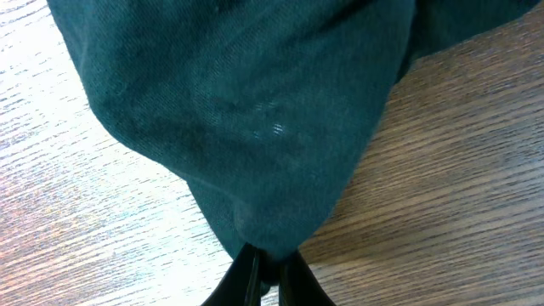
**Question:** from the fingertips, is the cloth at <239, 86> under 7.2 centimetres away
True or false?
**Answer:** True.

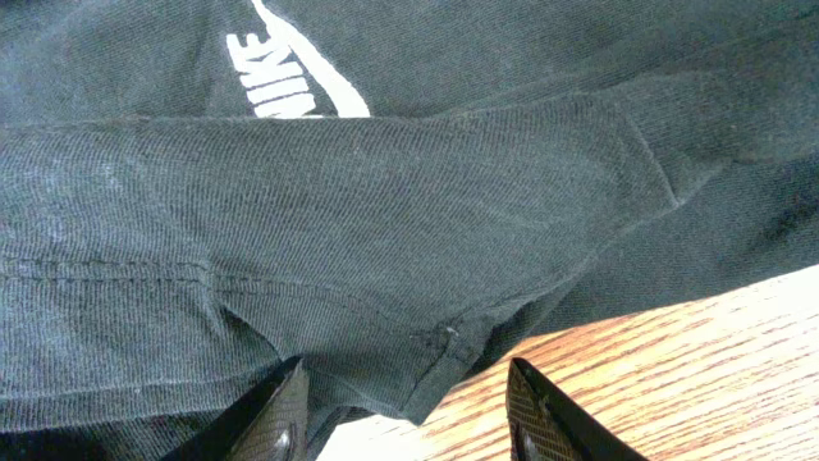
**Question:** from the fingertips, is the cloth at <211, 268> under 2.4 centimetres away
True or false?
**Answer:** False.

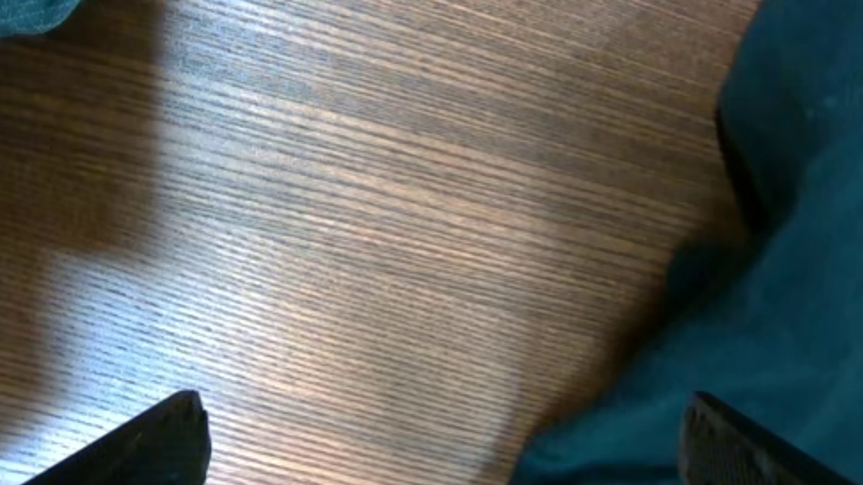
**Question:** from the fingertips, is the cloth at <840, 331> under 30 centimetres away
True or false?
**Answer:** True.

